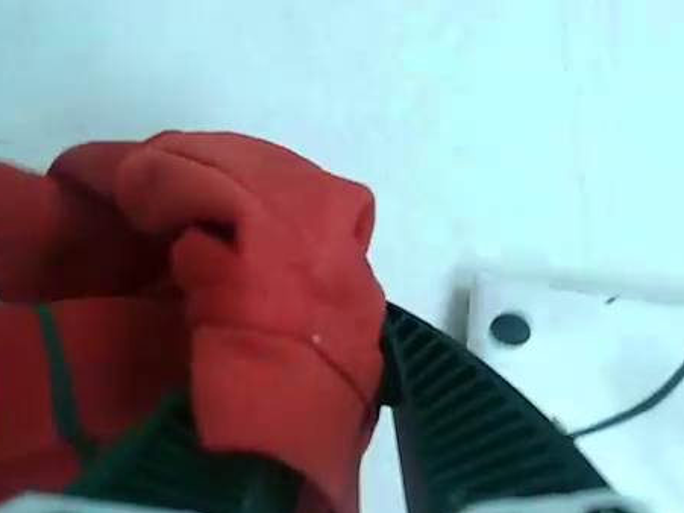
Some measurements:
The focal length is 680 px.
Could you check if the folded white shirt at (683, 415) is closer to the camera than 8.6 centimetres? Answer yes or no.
No
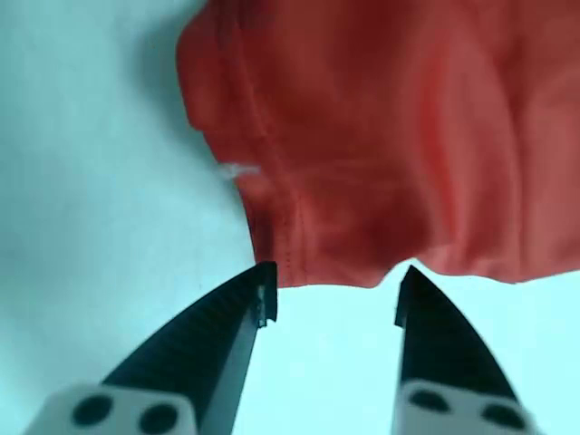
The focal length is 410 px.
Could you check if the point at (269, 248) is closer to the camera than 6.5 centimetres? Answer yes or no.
No
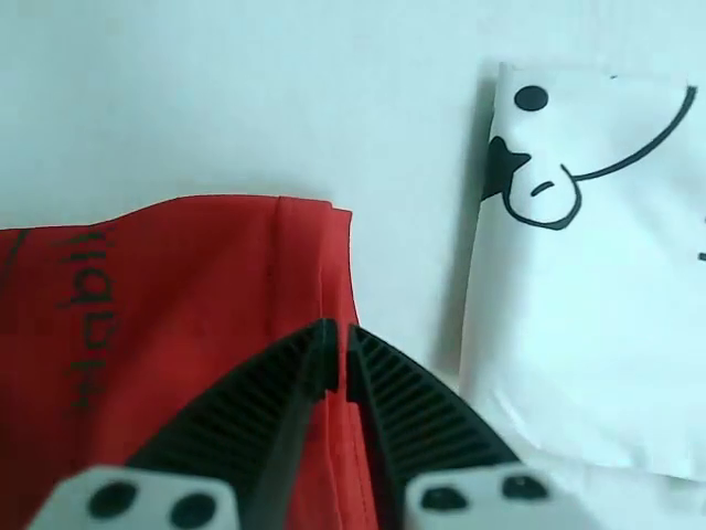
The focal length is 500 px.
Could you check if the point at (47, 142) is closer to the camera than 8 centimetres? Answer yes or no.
No
